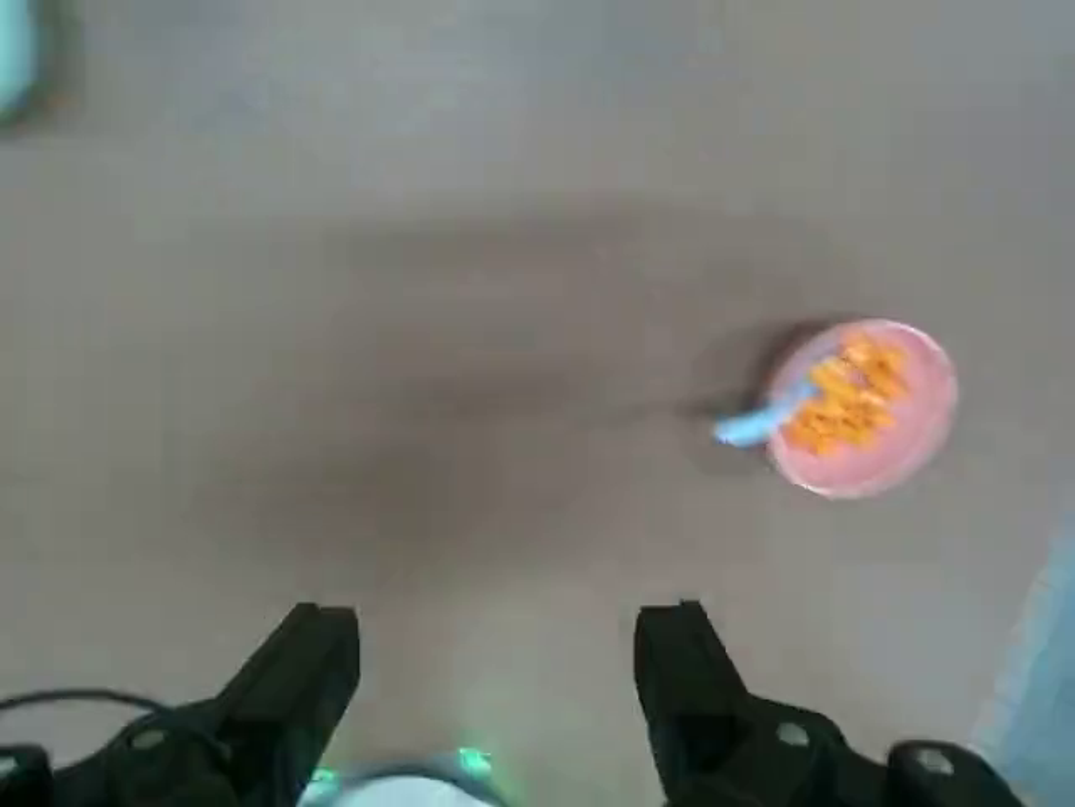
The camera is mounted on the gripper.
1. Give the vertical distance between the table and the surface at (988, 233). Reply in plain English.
The surface at (988, 233) is 0.0 cm above the table.
